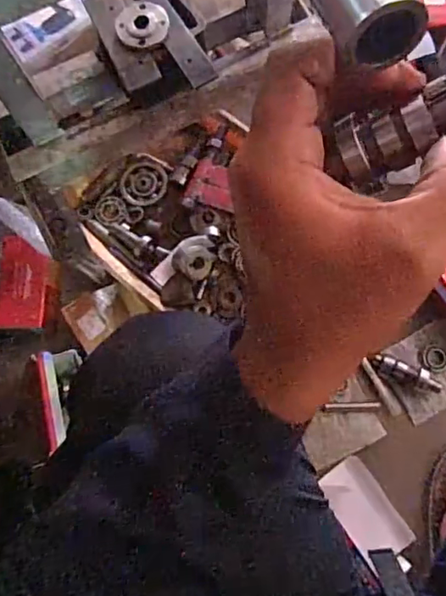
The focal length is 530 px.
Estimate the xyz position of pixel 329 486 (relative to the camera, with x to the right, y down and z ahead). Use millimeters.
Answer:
(136, 235, 684)

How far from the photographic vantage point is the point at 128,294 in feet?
2.472

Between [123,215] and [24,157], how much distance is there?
20.2 centimetres

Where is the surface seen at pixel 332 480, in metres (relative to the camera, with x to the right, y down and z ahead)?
(0.142, 0.231, 0.692)

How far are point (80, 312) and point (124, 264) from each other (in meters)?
0.090

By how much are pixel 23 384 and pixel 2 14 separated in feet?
1.514

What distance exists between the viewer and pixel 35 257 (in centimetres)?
71.7

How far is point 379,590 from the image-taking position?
47.7 centimetres

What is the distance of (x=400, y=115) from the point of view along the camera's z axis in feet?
0.655

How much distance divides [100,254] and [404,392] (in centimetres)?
45.5

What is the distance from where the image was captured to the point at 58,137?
590mm

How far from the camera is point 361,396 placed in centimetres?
72.0

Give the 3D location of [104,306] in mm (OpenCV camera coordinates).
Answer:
(-160, 9, 727)

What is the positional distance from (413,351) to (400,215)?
58.7 cm

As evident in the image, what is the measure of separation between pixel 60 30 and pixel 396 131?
629 millimetres

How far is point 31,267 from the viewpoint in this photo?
0.716 meters

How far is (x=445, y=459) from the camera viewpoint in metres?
0.689

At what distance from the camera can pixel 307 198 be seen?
187mm
